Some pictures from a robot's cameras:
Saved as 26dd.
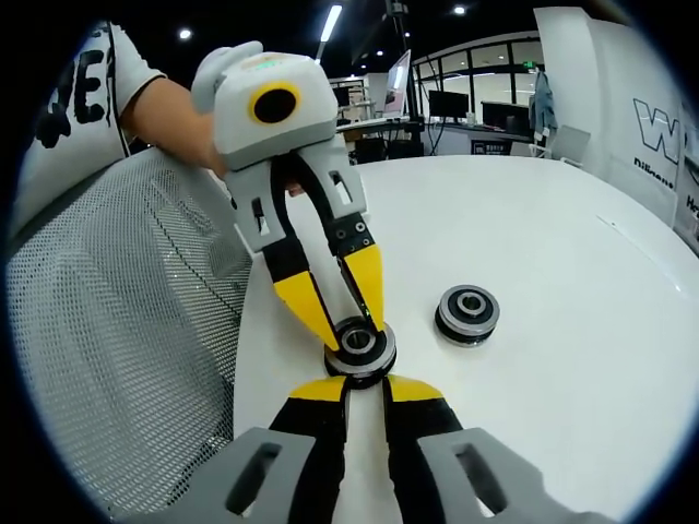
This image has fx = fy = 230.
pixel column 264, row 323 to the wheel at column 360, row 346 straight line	0.088 m.
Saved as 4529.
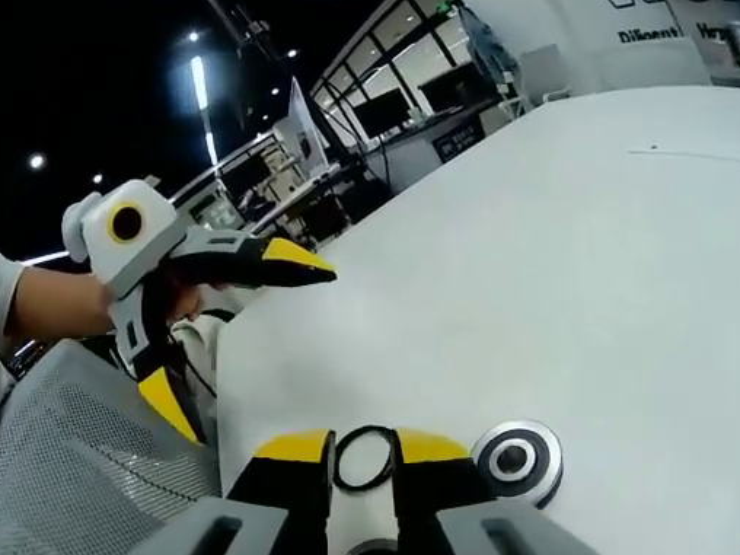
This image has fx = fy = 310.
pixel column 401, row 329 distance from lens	0.253 m.
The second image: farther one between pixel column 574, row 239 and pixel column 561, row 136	Pixel column 561, row 136.
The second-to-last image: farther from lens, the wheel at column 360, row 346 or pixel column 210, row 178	Pixel column 210, row 178.
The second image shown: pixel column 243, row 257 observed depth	0.191 m.
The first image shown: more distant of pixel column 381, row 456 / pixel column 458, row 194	Pixel column 458, row 194.
